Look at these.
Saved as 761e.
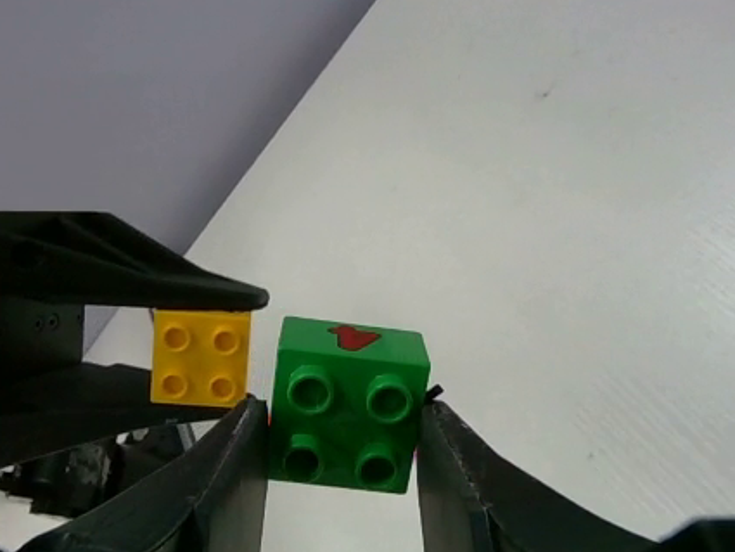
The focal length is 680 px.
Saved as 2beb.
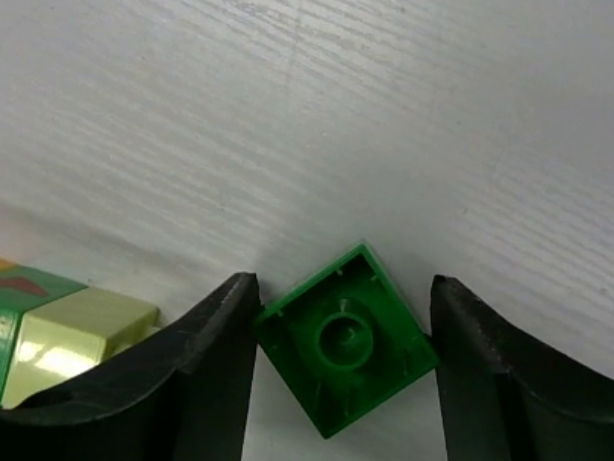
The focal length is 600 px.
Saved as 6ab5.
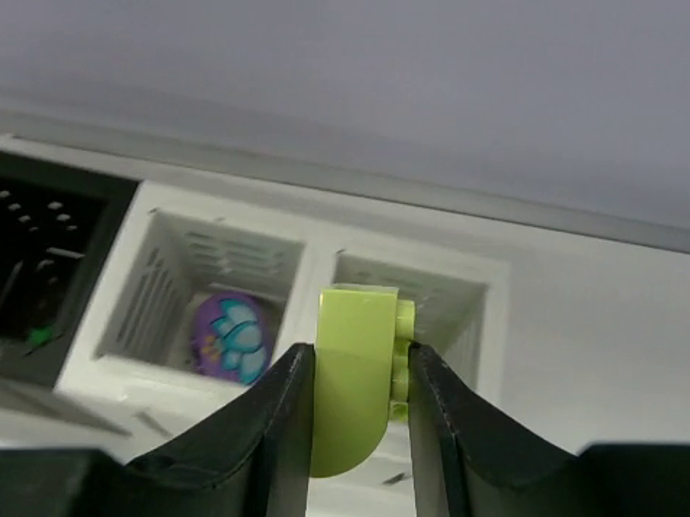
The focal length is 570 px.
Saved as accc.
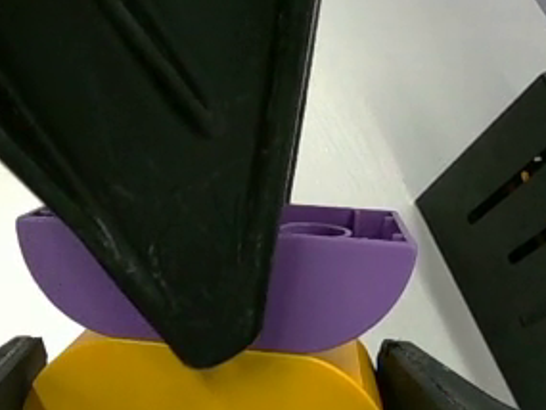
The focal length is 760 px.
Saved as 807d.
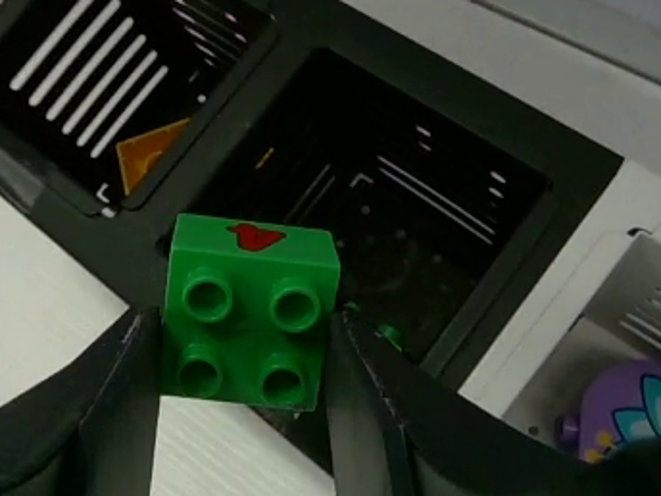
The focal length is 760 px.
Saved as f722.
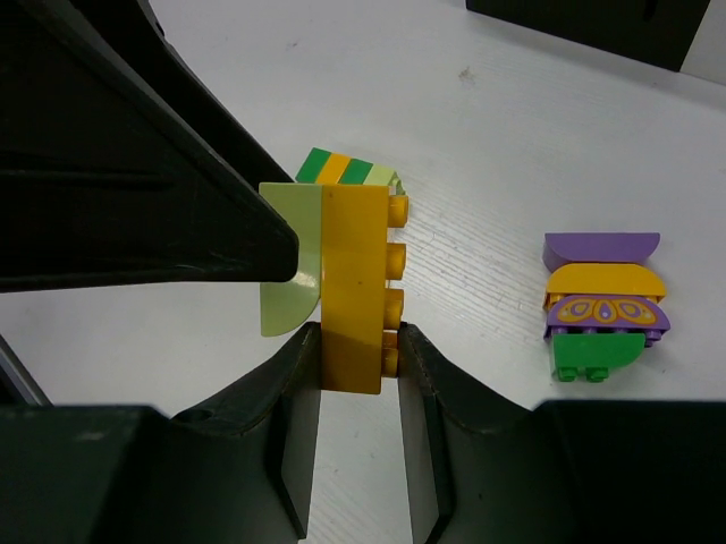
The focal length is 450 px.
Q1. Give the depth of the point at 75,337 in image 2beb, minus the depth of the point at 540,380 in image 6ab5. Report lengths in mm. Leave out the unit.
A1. -265

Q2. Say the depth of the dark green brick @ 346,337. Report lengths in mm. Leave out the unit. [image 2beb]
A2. 142

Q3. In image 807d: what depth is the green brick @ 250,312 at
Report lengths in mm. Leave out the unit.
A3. 139

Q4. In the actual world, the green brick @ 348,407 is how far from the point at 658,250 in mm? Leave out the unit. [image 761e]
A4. 309

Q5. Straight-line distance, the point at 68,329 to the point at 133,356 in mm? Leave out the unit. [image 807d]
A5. 247

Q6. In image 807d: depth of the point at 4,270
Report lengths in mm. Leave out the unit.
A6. 353

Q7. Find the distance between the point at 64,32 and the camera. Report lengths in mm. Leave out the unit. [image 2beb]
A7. 154

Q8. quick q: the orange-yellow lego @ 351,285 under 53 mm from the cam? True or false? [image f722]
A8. False

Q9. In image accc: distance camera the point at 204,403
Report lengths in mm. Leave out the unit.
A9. 122

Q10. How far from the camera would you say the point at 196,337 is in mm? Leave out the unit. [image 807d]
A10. 138

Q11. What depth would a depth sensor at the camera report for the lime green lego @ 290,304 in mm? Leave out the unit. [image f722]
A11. 136

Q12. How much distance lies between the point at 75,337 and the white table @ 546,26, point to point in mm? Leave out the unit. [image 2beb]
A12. 130

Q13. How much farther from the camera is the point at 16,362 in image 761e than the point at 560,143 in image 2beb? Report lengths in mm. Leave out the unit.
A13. 87

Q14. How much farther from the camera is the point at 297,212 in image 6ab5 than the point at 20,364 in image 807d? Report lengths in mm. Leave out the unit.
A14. 95

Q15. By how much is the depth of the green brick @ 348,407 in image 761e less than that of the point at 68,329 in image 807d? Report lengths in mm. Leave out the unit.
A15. 203

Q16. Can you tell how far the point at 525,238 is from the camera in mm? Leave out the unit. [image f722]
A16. 314

